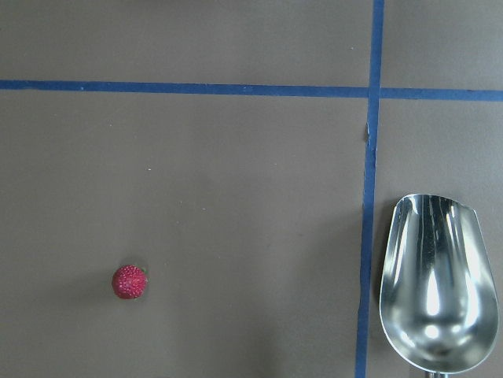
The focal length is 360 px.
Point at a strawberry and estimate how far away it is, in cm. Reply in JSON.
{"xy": [130, 279], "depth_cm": 33.7}
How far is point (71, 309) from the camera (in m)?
0.37
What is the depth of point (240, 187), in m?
0.35
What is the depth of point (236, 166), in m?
0.35
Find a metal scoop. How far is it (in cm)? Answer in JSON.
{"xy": [438, 313], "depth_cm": 32.5}
